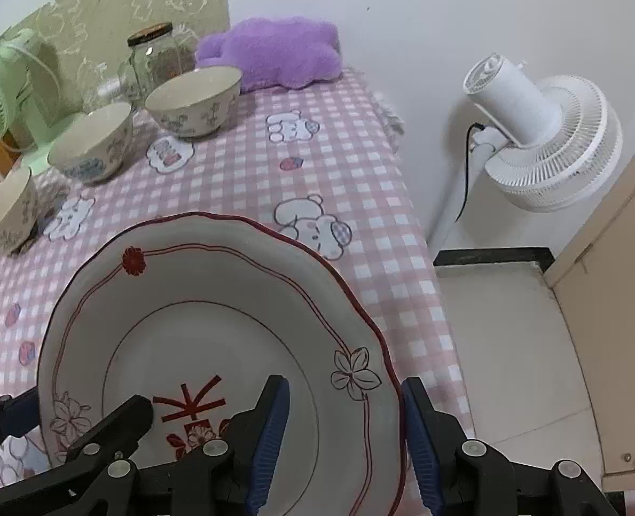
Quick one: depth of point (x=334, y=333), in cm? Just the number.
12.4
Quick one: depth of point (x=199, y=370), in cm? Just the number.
14.6
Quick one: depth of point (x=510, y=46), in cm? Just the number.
47.1
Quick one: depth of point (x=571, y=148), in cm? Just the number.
36.2
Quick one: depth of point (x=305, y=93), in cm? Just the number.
44.7
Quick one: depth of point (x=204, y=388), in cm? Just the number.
14.3
